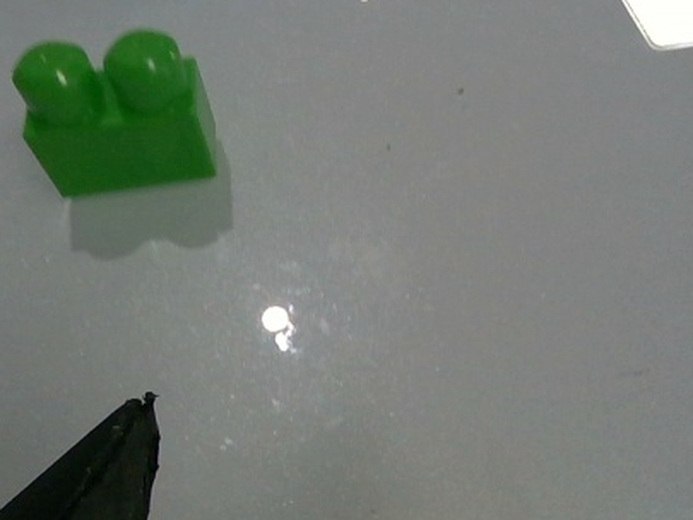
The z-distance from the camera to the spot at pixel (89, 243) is 0.268 m.
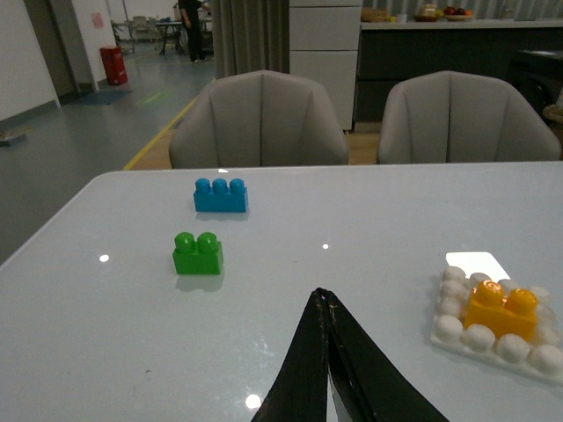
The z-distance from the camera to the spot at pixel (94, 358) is 0.399 m.
